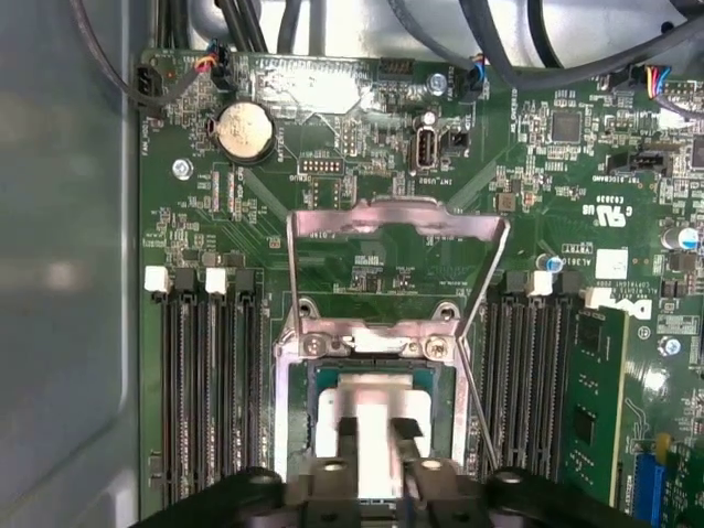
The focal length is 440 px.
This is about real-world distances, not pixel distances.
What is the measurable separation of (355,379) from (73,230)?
106 millimetres

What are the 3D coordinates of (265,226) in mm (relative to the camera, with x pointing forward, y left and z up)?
(169, 33, 14)

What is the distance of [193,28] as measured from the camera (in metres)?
0.179

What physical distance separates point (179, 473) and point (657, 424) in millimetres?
198

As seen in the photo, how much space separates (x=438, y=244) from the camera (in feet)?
0.564

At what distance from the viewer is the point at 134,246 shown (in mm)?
165

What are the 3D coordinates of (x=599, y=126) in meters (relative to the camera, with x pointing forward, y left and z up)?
(0.173, -0.099, 0.055)

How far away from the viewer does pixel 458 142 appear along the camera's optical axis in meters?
0.167

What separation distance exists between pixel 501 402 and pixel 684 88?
146 millimetres

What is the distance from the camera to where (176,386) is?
168 mm

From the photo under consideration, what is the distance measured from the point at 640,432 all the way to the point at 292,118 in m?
0.192

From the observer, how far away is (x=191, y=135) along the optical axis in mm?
165

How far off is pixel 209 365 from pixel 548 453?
5.56 inches

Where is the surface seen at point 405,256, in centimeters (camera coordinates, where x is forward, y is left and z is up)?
(17.2, -2.1, 0.3)

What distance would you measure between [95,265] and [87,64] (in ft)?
0.205

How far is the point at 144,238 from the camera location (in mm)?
167

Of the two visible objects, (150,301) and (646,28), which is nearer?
(150,301)

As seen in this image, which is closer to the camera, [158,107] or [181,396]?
[158,107]

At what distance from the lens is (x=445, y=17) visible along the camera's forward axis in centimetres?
18.0

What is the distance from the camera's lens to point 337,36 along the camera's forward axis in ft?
0.591

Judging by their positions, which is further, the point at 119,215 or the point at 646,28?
the point at 646,28
